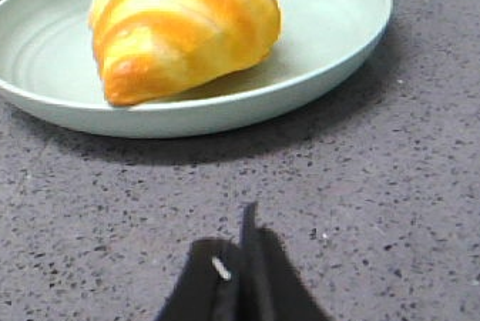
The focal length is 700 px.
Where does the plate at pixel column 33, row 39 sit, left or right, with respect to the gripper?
left

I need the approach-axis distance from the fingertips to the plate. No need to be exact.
10 in

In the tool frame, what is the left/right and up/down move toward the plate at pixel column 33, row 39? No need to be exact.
left 4 in and down 1 in

